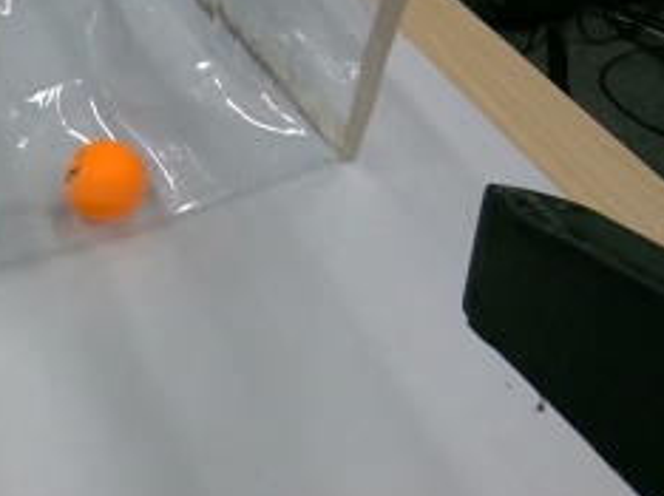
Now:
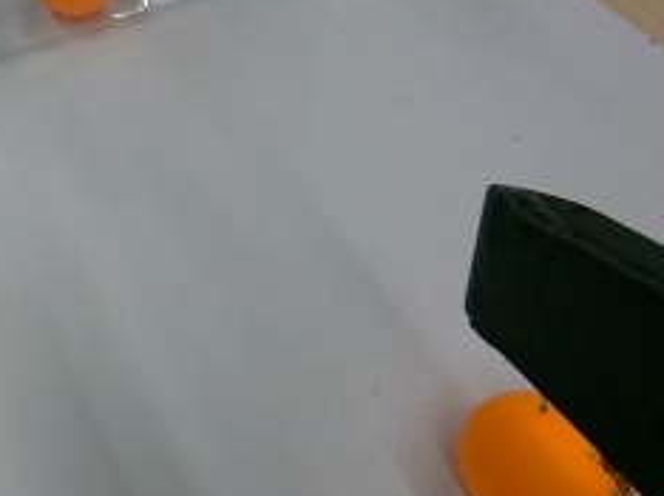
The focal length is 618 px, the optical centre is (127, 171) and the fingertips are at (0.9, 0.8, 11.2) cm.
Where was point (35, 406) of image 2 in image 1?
out of view
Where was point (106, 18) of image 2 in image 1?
[133, 225]
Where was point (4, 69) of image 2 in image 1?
[33, 271]
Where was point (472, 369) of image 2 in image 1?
out of view
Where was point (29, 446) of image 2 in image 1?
out of view
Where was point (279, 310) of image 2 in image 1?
out of view
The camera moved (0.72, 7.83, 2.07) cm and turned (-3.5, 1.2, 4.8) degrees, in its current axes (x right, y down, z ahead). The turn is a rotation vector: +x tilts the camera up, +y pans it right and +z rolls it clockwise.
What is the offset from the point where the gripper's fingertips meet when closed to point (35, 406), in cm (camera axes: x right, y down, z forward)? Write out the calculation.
Match in image 1: out of view, so can't triangulate
Depth ≈ 19.0 cm
Right of the camera = (x - centre x) × depth / focal length = (35 - 127) × 19.0 / 618 = -2.8 cm
Down from the camera = (y - centre y) × depth / focal length = (406 - 171) × 19.0 / 618 = 7.2 cm
From the fingertips = (right, down, depth) - fingertips = (-2.8, 7.2, 19.0) - (0.9, 0.8, 11.2) = (-3.7, 6.4, 7.8) cm
Between the fingers? no
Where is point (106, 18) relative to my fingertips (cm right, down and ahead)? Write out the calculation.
Match in image 1: (133, 225)
Lens distortion: small
Without the rotation = (133, 225) rotated by (3.5, -1.2, -4.8) degrees = (123, 187)
Parallax in y = 187 - 18 = 169 px
Pixels from centre = 187 - 171 = 16 px
Depth = (focal length × move down - pixels from centre × move ahead) / parallax = (618 × 7.83 - 16 × 2.07) / 169 = (4838.94 - 33.12) / 169 = 4805.82 / 169 = 28.4 cm
Right of the camera = (x - centre x) × depth / focal length = (106 - 127) × 28.4 / 618 = -1.0 cm
Down from the camera = (y - centre y) × depth / focal length = (18 - 171) × 28.4 / 618 = -7.0 cm
From the fingertips = (right, down, depth) - fingertips = (-1.0, -7.0, 28.4) - (0.9, 0.8, 11.2) = (-1.9, -7.8, 17.2) cm
Between the fingers? no
